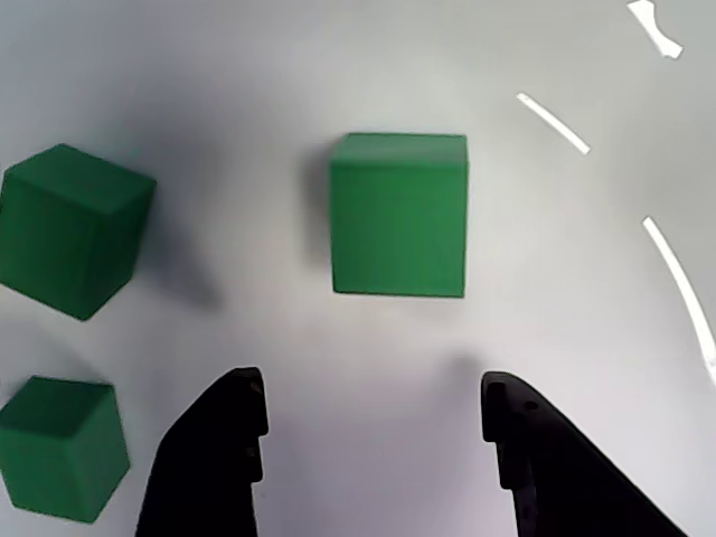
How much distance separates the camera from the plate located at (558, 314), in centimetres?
Estimated at 11.2 cm.
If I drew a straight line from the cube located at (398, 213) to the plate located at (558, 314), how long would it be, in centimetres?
The distance is about 4.2 cm.
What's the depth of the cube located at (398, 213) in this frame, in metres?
Looks like 0.087 m.
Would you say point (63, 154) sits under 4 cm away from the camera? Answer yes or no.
No
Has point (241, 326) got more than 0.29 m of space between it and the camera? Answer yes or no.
No
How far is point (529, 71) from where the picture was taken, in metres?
I'd say 0.094 m.
